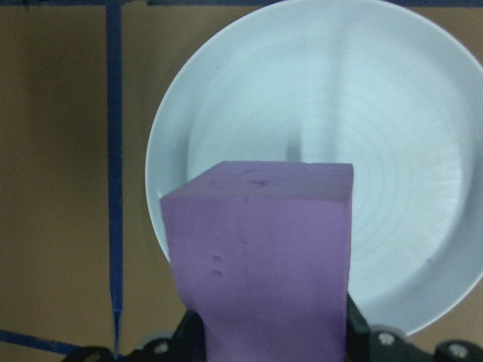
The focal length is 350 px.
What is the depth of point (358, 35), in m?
0.175
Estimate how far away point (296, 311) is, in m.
0.116
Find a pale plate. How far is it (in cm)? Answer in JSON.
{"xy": [358, 82], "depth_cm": 18.3}
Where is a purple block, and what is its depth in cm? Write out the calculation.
Position in the image: (259, 230)
Edge pixels: (171, 261), (349, 261)
Span in pixels = 349 - 171 = 178 px
Real span ≈ 5.9 cm
Distance from the camera = focal length * real span / span in pixels = 350 * 5.9 / 178 = 11.6 cm
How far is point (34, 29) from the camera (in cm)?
21.7
